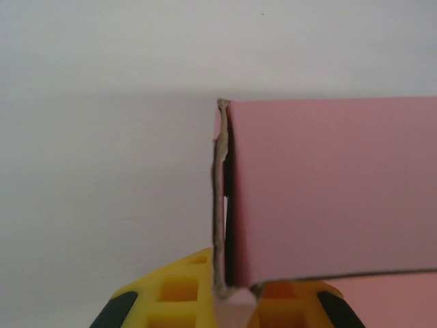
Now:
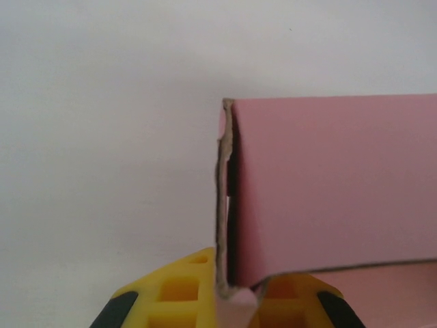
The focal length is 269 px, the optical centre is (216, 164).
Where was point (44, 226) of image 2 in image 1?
[12, 259]
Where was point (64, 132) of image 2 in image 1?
[25, 153]
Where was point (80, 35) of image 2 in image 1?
[34, 47]
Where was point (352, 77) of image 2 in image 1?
[333, 53]
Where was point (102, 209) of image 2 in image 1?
[76, 230]
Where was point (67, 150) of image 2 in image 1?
[31, 172]
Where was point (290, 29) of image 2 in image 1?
[261, 12]
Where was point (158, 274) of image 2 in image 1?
on the gripper
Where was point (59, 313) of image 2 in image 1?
out of view
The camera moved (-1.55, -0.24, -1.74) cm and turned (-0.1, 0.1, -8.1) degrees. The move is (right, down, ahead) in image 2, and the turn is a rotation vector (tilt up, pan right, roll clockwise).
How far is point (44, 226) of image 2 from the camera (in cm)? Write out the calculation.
Match in image 1: (12, 259)
Lens distortion: small
Without the rotation = (12, 259) rotated by (0.1, -0.1, 8.1) degrees = (0, 229)
Shift in x = 0 - 44 = -44 px
Pixels from centre = 0 - 216 = -216 px
Depth = (focal length × move right - pixels from centre × move ahead) / shift = (269 × (-1.55) - (-216) × (-1.74)) / (-44) = (-416.95 - 375.84) / (-44) = -792.79 / (-44) = 18.0 cm
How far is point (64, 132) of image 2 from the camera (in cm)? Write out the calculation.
Match in image 1: (25, 153)
Lens distortion: small
Without the rotation = (25, 153) rotated by (0.1, -0.1, 8.1) degrees = (28, 126)
Shift in x = 28 - 64 = -36 px
Pixels from centre = 28 - 216 = -188 px
Depth = (focal length × move right - pixels from centre × move ahead) / shift = (269 × (-1.55) - (-188) × (-1.74)) / (-36) = (-416.95 - 327.12) / (-36) = -744.07 / (-36) = 20.7 cm
